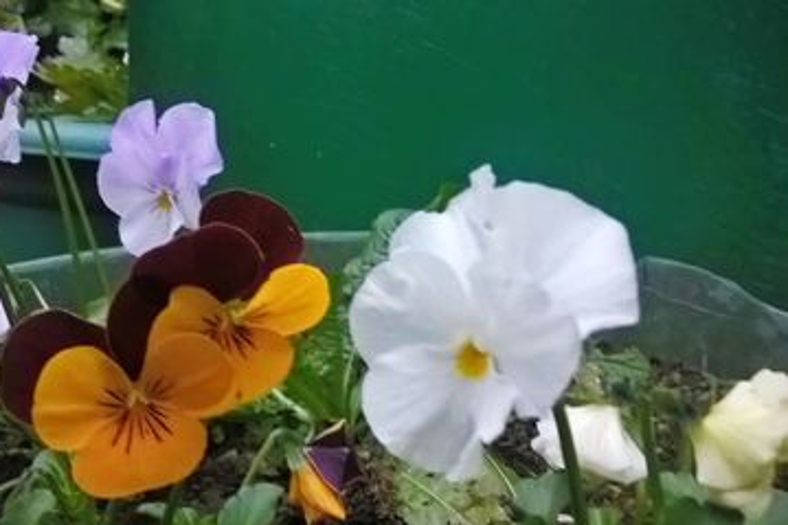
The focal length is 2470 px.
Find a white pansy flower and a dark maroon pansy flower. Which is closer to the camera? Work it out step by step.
White pansy flower: at (486, 317), depth ≈ 40.7 cm
Dark maroon pansy flower: at (205, 264), depth ≈ 45.4 cm
Compare the depths: 40.7 < 45.4
Closer: white pansy flower
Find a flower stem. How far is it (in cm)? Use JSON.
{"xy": [62, 198], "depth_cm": 56.6}
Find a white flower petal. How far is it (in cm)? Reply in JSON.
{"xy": [558, 249], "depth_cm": 41.2}
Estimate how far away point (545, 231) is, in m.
0.412
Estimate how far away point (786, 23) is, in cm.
67.5
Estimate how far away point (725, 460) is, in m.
0.452
